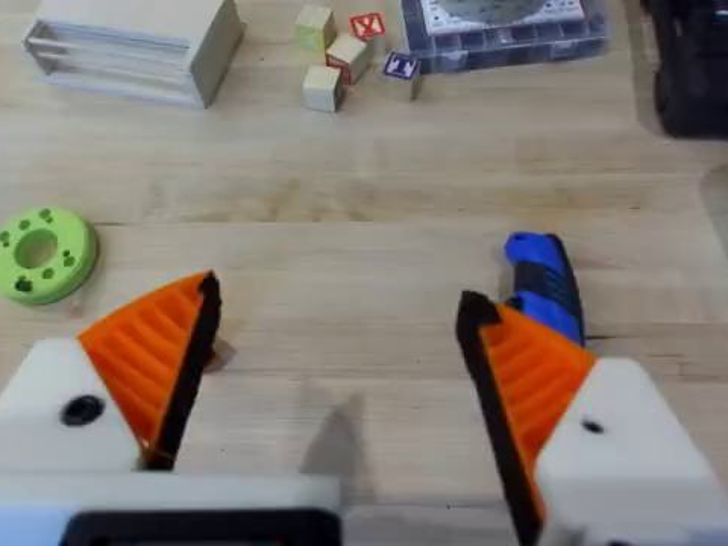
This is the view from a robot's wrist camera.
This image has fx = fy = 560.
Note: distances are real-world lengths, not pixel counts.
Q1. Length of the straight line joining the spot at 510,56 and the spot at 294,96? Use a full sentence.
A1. In the real scene, the spot at 510,56 and the spot at 294,96 are separated by 21 cm, point to point.

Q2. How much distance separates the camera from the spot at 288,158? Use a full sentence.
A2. The spot at 288,158 has a depth from the camera of 51 cm.

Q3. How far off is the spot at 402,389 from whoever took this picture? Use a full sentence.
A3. The spot at 402,389 appears at a camera distance of 42 cm.

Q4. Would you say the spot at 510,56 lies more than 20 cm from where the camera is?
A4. yes

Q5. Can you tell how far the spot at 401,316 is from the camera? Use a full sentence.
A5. In camera coordinates, the spot at 401,316 has a depth of 44 cm.

